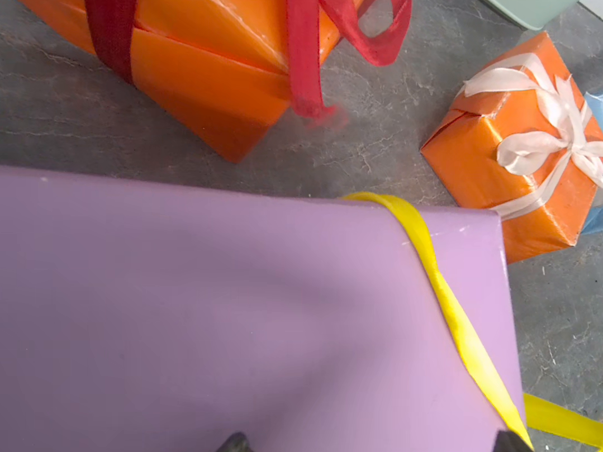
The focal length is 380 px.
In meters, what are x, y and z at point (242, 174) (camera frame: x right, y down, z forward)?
(-0.036, -0.031, 0.257)

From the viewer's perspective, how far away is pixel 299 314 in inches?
4.48

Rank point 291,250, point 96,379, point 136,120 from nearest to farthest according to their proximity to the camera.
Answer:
point 96,379, point 291,250, point 136,120

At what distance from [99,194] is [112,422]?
5.0 centimetres

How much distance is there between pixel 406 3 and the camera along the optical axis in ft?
0.59

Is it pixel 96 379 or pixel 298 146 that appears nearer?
pixel 96 379

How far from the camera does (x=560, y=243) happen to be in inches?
10.75

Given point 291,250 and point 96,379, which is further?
point 291,250

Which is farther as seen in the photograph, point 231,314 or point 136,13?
point 136,13

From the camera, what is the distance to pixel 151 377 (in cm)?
9.8

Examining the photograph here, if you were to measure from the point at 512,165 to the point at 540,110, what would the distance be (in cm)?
6.3

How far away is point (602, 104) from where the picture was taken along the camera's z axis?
333 millimetres

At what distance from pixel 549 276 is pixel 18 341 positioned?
431mm

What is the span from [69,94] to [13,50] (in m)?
0.03

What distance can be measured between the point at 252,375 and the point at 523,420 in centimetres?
11.7

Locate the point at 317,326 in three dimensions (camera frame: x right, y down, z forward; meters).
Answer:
(0.006, 0.029, 0.115)

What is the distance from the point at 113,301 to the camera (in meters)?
0.10

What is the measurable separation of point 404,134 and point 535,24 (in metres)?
0.24

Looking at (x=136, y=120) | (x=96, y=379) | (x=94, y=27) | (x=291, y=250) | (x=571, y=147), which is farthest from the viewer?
(x=571, y=147)

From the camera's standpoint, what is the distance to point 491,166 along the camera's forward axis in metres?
0.27

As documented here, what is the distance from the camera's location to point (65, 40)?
0.23 m

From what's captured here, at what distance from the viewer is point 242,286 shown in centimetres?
10.9

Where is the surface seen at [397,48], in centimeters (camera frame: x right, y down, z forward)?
(4.9, -8.4, 18.5)
